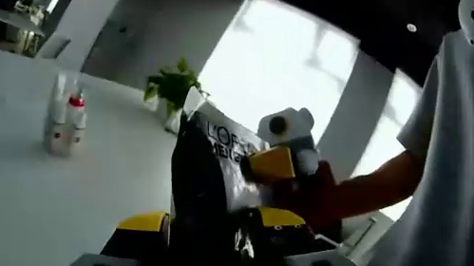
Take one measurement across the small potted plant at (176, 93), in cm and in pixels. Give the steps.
Real span ≈ 29.4 cm
Edges: (157, 108), (196, 79)
Span in the image = √((196 - 157)² + (108 - 79)²) = 49 px
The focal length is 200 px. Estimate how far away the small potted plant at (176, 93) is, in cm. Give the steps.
Depth = focal length · real span / span in the image = 200 · 29.4 / 49 = 120.0 cm
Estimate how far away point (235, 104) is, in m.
2.582
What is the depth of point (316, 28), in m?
2.323
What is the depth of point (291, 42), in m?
2.427
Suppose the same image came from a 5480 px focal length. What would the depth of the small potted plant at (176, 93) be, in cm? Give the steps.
Depth = focal length · real span / span in the image = 5480 · 29.4 / 49 = 3288.0 cm
